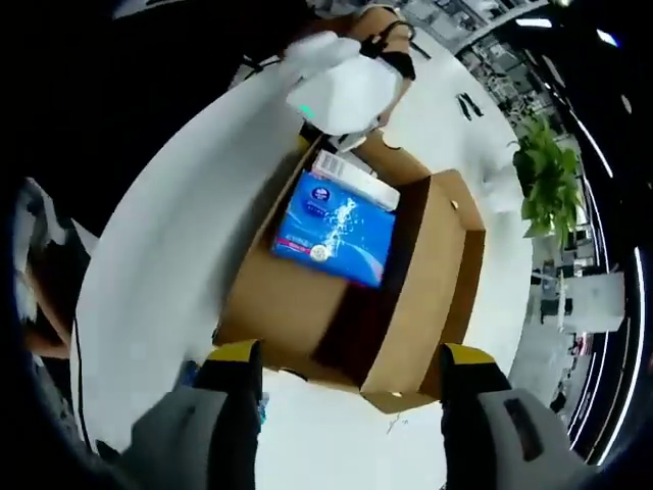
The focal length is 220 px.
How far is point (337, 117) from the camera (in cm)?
13.2
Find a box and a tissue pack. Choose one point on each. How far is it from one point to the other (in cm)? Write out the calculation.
Box: pixel (365, 341), depth ≈ 23.2 cm
Tissue pack: pixel (334, 232), depth ≈ 23.0 cm
Offset in the image plane ≈ 13.0 cm
Depth offset = 23.2 − 23.0 = 0.2 cm
Total distance = √(offset in the image plane² + depth offset²) = √(13.0² + 0.2²) = 13.0 cm
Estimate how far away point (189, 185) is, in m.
0.22
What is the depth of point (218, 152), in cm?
23.7
